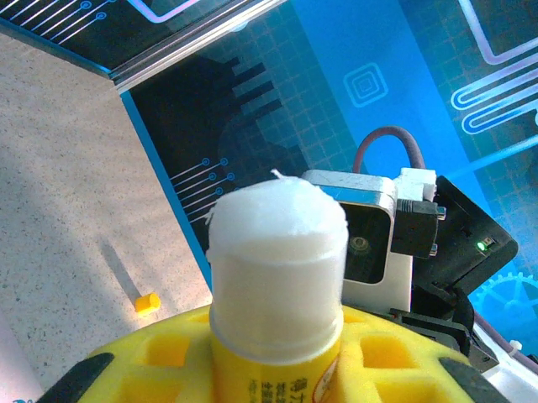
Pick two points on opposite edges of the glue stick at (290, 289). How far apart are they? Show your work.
Real size ≈ 2.4 cm
Edge pixels: (213, 289), (340, 289)
Size in the image = 340 - 213 = 127 px
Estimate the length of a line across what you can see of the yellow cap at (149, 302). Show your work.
Real size ≈ 3.4 cm
Edge pixels: (136, 308), (159, 299)
Size in the image = √((159 - 136)² + (308 - 299)²) = 25 px
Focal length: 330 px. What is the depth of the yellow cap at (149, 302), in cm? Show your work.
Distance from the camera = focal length · real size / size in the image = 330 · 3.4 / 25 = 44.9 cm
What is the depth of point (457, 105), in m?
0.655
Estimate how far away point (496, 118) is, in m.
0.645
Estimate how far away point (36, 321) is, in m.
0.320
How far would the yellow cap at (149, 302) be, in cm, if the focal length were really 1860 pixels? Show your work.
Distance from the camera = focal length · real size / size in the image = 1860 · 3.4 / 25 = 253.0 cm
